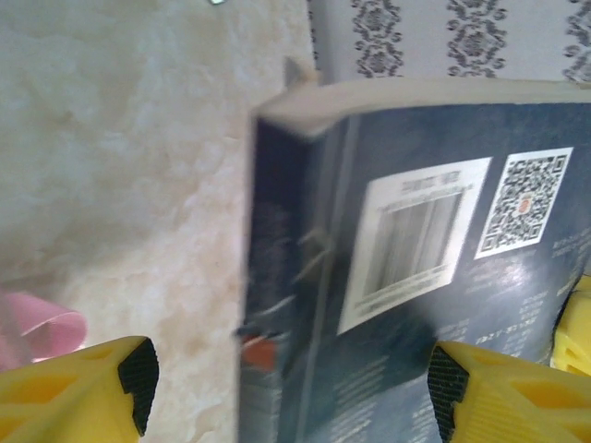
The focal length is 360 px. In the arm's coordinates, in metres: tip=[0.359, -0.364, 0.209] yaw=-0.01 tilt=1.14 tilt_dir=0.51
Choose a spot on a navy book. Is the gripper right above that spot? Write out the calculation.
Navy book: at (416, 277)
Spot straight below the gripper: (292, 357)
Offset right in the image: about -0.008 m (measured parallel to the ground, though from here the point appears right of the landing spot)
Offset up in the image: about 0.024 m
Image right, in the arm's axes = (cos(yaw), sin(yaw)) = (cos(-0.01), sin(-0.01)) = (1.000, -0.010)
Image up, in the arm's axes = (-sin(yaw), cos(yaw)) = (0.010, 1.000)
Move = offset right * image right + offset up * image up = -0.008 * (1.000, -0.010) + 0.024 * (0.010, 1.000) = (-0.008, 0.024) m
Goal = tip + move = (0.359, -0.364) + (-0.008, 0.024) = (0.351, -0.340) m
Distance to move = sqrt((-0.008)^2 + 0.024^2) = 0.025 m
Lined up (within 0.02 m)? 0.025 >= 0.02, so no
